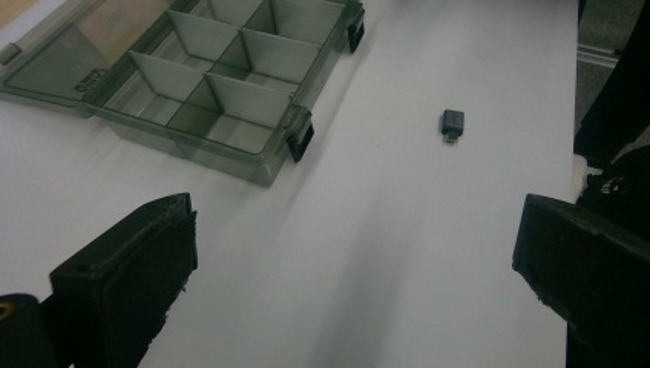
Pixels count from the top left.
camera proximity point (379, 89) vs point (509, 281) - Point (509, 281).
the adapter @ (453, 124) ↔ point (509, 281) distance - 11.0 cm.
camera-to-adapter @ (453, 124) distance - 23.8 cm.
